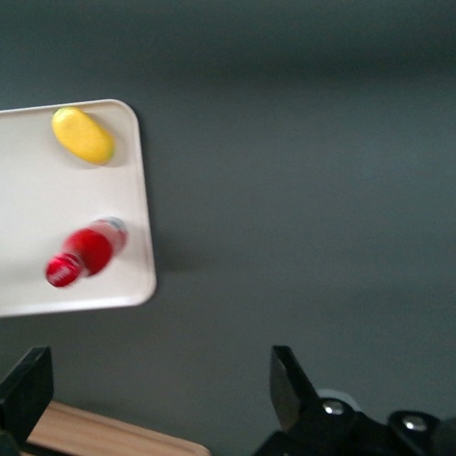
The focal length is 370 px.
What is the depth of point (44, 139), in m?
0.471
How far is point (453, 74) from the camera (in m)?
0.459
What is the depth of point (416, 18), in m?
0.451
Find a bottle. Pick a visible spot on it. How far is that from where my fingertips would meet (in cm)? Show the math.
Where the fingertips would meet: at (157, 353), depth ≈ 15.5 cm
Bottle: at (91, 246), depth ≈ 37.0 cm
Ahead = object depth - fingertip depth = 37.0 - 15.5 = 21.5 cm
Right of the fingertips ≈ -7.9 cm
Down from the fingertips ≈ -3.2 cm
Distance = sqrt(ahead^2 + right^2 + down^2) = sqrt(21.5^2 + (-7.9)^2 + (-3.2)^2) = 23.1 cm
